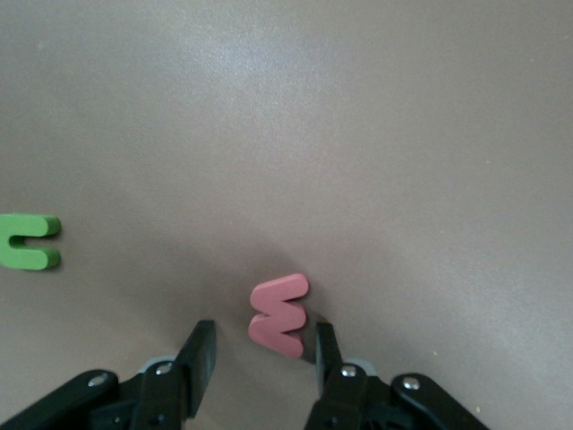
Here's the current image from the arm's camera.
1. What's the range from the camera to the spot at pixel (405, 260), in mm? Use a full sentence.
Looking through the camera, the spot at pixel (405, 260) is about 153 millimeters away.
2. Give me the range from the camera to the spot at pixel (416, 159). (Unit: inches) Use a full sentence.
Relative to the camera, the spot at pixel (416, 159) sits at a depth of 5.9 inches.
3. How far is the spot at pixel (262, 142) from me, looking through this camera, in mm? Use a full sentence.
The camera sees the spot at pixel (262, 142) at a depth of 151 millimeters.
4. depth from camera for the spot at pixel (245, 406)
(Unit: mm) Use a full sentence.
The spot at pixel (245, 406) lies at roughly 158 millimeters from the camera.
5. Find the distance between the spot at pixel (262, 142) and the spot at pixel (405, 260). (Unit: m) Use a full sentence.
A string stretched from the spot at pixel (262, 142) to the spot at pixel (405, 260) would measure 0.081 meters.
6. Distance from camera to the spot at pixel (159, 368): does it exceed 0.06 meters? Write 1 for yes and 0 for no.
1
